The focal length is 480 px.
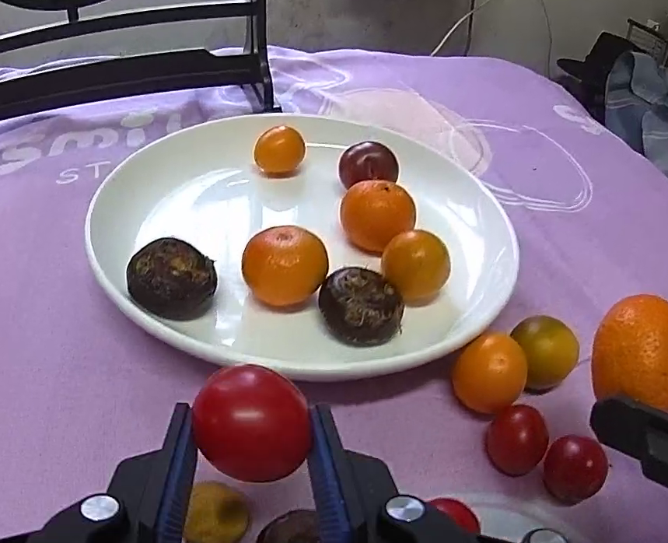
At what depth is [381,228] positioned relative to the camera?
273 millimetres

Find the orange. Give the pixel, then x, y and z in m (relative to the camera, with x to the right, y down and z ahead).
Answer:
(644,352), at (0.094, 0.022, 0.119)

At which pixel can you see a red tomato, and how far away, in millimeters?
[252,424], 102 millimeters

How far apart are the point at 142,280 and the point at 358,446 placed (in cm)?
12.8

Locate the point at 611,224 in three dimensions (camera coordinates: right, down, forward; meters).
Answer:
(0.241, -0.043, 0.361)

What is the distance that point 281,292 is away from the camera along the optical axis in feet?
0.762

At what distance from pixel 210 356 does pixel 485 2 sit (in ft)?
3.981

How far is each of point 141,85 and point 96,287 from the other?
24.8cm

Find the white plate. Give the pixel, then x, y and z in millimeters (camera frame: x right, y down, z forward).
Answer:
(490, 224), at (101, -31, 296)

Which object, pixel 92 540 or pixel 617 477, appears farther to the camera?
pixel 617 477

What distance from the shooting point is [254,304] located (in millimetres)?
249

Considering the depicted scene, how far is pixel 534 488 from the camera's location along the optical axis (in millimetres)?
192

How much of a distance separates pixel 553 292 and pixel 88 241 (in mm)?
284

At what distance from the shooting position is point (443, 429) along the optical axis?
0.692 feet

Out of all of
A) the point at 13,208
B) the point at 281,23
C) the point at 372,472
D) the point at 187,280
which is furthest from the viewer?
the point at 281,23

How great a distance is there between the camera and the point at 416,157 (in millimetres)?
353

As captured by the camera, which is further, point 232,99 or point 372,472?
point 232,99

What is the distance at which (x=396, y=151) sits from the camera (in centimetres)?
36.1

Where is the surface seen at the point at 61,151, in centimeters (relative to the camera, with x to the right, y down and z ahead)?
(-22.8, -10.8, 35.2)

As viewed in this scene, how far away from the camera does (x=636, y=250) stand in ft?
1.113
